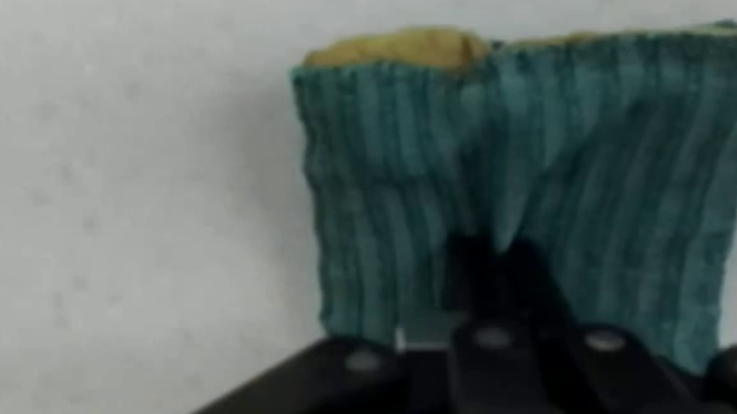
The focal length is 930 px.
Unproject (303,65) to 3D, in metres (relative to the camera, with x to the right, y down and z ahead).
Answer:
(-0.011, -0.025, 0.160)

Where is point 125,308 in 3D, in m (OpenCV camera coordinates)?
(-0.050, 0.021, 0.188)

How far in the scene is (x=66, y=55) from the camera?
17.9 cm

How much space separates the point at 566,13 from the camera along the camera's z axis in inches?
6.74

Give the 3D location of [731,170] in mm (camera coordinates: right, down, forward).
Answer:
(60, -6, 157)

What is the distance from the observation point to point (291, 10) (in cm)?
17.4

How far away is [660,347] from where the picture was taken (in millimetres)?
168

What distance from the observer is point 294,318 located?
18.6cm

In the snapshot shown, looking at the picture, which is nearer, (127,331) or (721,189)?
(721,189)

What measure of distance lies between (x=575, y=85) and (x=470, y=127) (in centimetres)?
1.8

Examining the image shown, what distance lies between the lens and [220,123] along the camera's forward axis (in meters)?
0.18

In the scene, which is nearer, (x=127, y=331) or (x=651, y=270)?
(x=651, y=270)

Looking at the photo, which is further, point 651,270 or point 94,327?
point 94,327

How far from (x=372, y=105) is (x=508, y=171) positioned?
25 millimetres

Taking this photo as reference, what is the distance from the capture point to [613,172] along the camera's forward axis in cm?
15.8

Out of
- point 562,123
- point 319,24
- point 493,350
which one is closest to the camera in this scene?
point 493,350

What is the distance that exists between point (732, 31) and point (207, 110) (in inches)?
3.71

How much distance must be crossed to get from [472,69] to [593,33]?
21 millimetres

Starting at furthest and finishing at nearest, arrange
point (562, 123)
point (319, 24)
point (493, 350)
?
point (319, 24) > point (562, 123) > point (493, 350)

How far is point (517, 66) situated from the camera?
151 millimetres

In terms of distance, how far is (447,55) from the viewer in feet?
0.52

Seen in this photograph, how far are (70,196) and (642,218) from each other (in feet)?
0.36

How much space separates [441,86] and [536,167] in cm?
2.0
